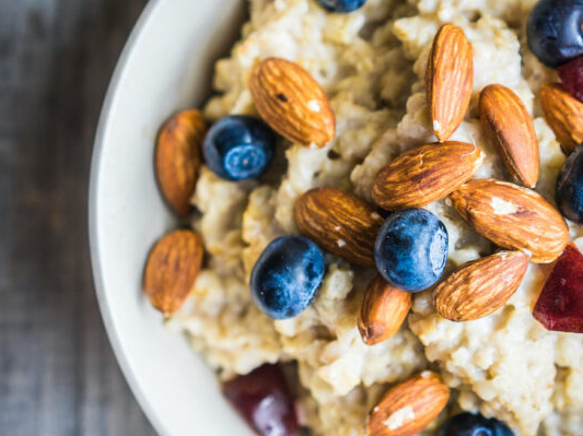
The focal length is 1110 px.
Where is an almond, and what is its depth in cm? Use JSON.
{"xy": [512, 218], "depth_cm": 20.5}
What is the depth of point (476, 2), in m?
0.23
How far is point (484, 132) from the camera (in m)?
0.21
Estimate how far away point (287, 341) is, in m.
0.23
